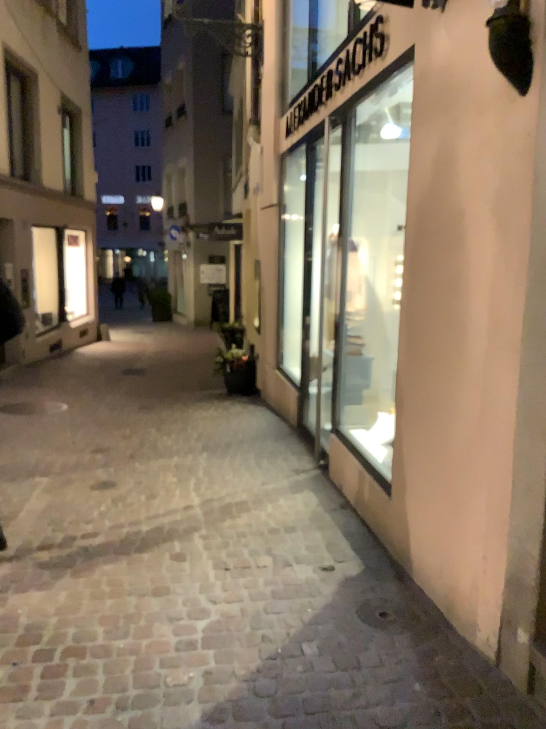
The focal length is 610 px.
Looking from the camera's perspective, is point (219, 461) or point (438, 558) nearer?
point (438, 558)

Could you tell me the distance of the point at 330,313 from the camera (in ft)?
13.9

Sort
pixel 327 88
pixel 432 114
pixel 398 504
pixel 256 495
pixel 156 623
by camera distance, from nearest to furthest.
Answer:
pixel 156 623 → pixel 432 114 → pixel 398 504 → pixel 256 495 → pixel 327 88

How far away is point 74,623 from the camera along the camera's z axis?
2.44 meters

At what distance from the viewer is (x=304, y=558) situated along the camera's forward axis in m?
3.03

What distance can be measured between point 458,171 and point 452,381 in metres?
0.82

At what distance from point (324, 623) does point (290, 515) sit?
1.12 meters

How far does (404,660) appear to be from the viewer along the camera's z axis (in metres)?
2.20

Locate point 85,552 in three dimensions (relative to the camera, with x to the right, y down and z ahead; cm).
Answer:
(-94, 99, 309)

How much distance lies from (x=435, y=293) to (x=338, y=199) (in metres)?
1.71

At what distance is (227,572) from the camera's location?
288 cm

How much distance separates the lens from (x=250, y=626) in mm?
2434

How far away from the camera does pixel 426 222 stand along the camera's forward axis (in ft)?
8.73

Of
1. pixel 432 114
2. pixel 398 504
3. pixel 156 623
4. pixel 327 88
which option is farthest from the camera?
pixel 327 88

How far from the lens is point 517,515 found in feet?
6.59

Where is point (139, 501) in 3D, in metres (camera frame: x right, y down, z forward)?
(-0.82, 0.90, 3.80)

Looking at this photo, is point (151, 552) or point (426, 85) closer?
point (426, 85)

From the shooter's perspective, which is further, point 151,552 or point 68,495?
point 68,495

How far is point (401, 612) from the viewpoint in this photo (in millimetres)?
2541

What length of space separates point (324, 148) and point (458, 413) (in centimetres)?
239

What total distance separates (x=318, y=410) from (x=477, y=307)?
2.30 meters

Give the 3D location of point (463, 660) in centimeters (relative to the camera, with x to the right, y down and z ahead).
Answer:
(69, 109, 219)

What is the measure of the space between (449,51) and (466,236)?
0.77 m
